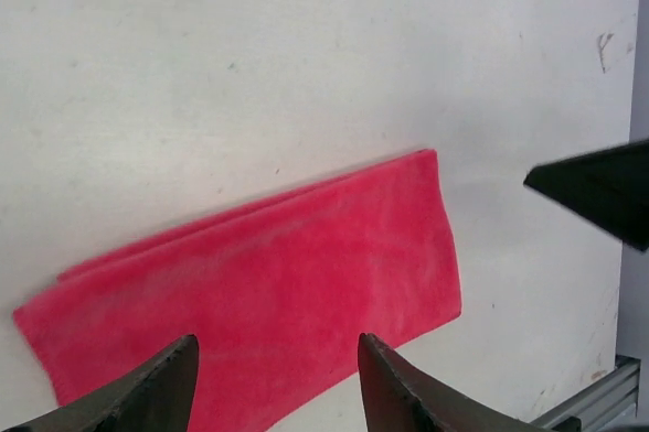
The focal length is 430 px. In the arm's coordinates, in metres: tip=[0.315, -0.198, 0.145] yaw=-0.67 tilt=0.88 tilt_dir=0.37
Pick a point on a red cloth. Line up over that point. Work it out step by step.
Red cloth: at (277, 280)
Where the gripper would land: (178, 289)
Offset right in the picture: about 0.067 m
Offset up in the picture: about 0.001 m
Picture right, in the arm's axes = (cos(yaw), sin(yaw)) = (cos(-0.67), sin(-0.67)) = (0.784, -0.621)
Picture up, in the arm's axes = (-sin(yaw), cos(yaw)) = (0.621, 0.784)
Move = offset right * picture right + offset up * picture up = 0.067 * (0.784, -0.621) + 0.001 * (0.621, 0.784) = (0.053, -0.041) m
New position = tip + move = (0.315, -0.198) + (0.053, -0.041) = (0.368, -0.239) m
Distance to move = sqrt(0.053^2 + (-0.041)^2) = 0.067 m
Lined up to begin with (within 0.02 m)? 0.067 >= 0.02, so no
